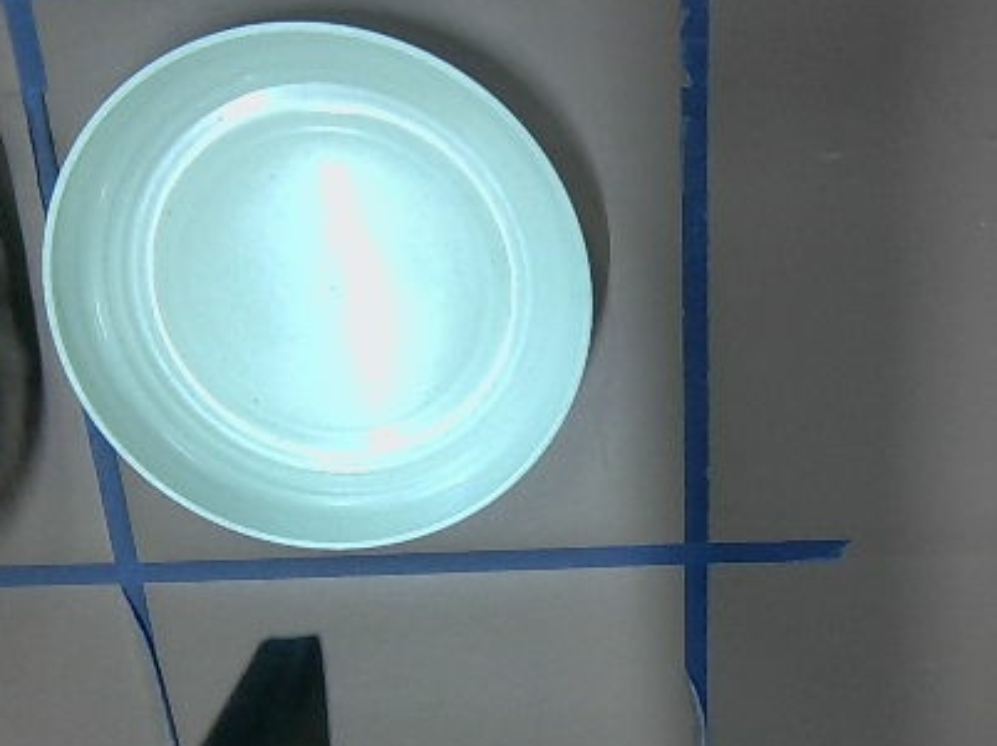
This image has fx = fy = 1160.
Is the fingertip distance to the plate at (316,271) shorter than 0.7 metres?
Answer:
yep
